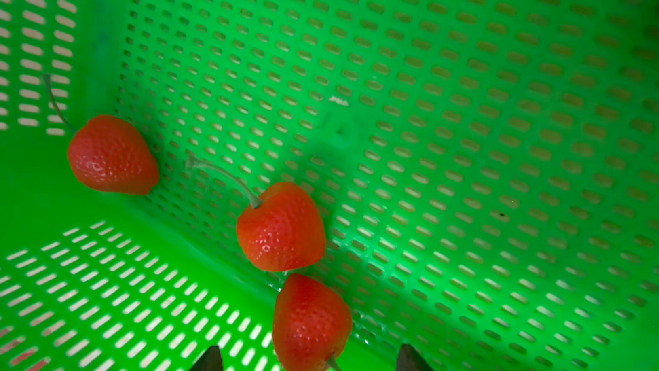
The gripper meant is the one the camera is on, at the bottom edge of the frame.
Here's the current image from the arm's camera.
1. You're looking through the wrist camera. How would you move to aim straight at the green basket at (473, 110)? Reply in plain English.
Before approaching the green basket at (473, 110), the arm must first move 0.075 m right and 0.071 m up.
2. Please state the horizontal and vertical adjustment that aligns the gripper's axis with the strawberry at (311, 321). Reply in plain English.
The alignment correction needed for the strawberry at (311, 321) in the end effector's frame is 0.003 m right and 0.027 m down.
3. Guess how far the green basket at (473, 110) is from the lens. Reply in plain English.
Along the camera's viewing axis, the green basket at (473, 110) is 0.123 m out.
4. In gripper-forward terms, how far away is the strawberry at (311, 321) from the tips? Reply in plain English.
Along where the gripper points, the separation between its tips and the strawberry at (311, 321) is 0.044 m.
